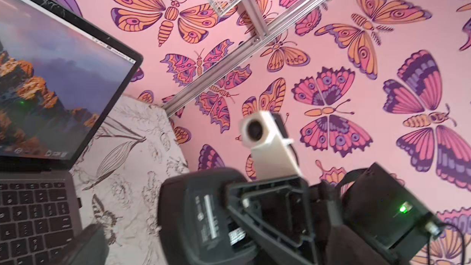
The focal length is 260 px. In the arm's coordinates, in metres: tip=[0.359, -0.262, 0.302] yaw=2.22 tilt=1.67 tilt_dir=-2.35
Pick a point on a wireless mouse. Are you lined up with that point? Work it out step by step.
Wireless mouse: pixel (202, 227)
Where the gripper would land if lowered straight down: below the picture
Gap right in the picture ≈ 0.021 m
Gap up in the picture ≈ 0.042 m
Picture right, in the arm's axes = (cos(yaw), sin(yaw)) = (cos(2.22), sin(2.22)) = (-0.605, 0.797)
Picture up, in the arm's axes = (-sin(yaw), cos(yaw)) = (-0.797, -0.605)
Move = gap right × picture right + gap up × picture up = 0.021 × (-0.605, 0.797) + 0.042 × (-0.797, -0.605) = (-0.046, -0.009) m
Target = tip + move = (0.359, -0.262) + (-0.046, -0.009) = (0.313, -0.271) m
Length of the move = √((-0.046)² + (-0.009)²) = 0.047 m
Lined up (within 0.02 m)? 0.047 ≥ 0.02, so no
